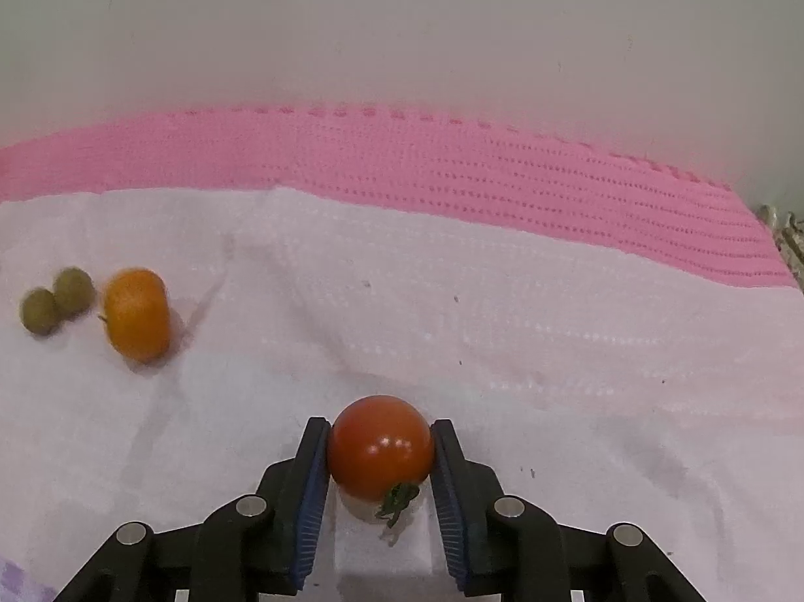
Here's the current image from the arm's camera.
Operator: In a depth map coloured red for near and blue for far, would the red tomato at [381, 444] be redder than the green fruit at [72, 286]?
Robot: yes
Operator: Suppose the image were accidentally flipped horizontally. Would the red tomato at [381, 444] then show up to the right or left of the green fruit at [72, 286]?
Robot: left
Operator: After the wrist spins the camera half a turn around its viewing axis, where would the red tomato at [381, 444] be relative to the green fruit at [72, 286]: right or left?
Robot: left
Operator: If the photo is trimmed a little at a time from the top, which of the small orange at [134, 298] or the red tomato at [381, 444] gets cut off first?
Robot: the small orange
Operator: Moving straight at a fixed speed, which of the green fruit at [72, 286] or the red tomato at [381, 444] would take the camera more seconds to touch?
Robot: the green fruit
